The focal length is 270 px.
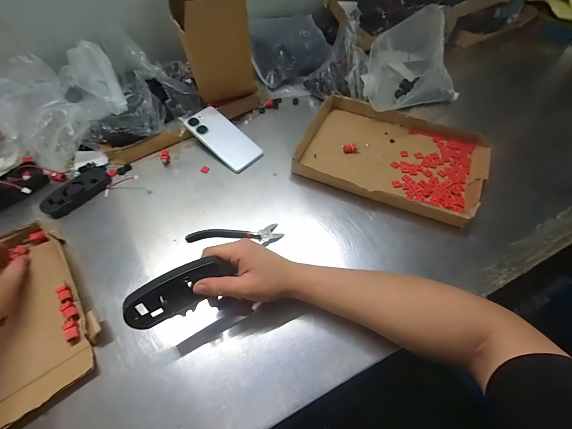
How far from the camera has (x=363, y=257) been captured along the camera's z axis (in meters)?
0.426

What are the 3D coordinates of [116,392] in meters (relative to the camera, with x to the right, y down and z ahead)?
(-0.204, 0.214, 0.323)

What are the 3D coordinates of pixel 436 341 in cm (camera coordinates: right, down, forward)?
(16.5, 13.9, 29.4)

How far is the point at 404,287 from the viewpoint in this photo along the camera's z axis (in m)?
0.317

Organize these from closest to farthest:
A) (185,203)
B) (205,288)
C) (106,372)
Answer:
(205,288) < (106,372) < (185,203)

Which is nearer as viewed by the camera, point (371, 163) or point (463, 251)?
point (463, 251)

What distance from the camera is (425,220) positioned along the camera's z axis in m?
0.445

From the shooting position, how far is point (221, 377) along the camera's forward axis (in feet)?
1.069

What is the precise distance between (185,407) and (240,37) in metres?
0.593

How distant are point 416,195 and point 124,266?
0.495 meters

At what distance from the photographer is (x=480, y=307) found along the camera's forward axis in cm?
29.7

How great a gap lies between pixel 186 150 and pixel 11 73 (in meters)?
0.387

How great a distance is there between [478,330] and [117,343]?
1.404 ft

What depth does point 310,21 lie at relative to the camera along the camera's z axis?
69.4 cm

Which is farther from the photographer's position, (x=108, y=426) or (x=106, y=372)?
(x=106, y=372)

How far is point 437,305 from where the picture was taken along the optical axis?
0.968 ft

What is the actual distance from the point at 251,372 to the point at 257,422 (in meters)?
0.049

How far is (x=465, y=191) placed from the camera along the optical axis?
0.467 metres

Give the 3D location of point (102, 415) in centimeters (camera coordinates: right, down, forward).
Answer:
(-21.3, 23.3, 31.2)

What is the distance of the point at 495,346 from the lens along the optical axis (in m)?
0.271

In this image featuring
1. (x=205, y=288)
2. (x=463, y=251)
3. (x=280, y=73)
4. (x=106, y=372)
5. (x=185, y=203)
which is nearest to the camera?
(x=205, y=288)

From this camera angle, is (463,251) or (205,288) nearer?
(205,288)

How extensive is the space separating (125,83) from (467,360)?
749 millimetres
